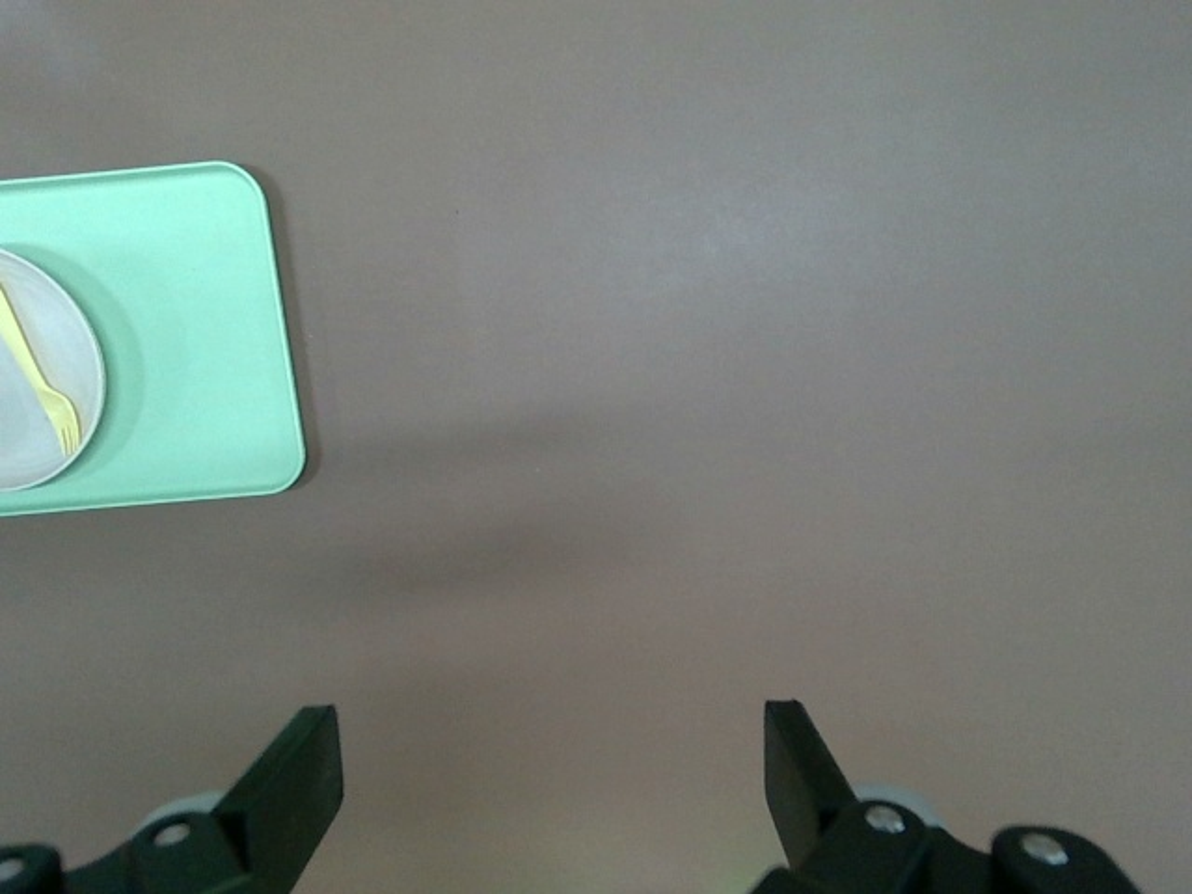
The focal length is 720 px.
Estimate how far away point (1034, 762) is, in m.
0.640
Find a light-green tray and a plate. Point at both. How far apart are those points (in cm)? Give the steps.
Light-green tray: pixel (159, 250), depth ≈ 57.2 cm
Plate: pixel (56, 330), depth ≈ 58.1 cm
Difference across the image ≈ 10.9 cm
Depth difference = 58.1 − 57.2 = 0.9 cm
Straight-line distance = √(difference across the image² + depth difference²) = √(10.9² + 0.9²) = 10.9 cm
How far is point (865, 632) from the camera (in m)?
0.621
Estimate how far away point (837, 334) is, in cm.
57.6
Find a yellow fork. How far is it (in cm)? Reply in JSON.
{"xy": [60, 410], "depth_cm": 58.9}
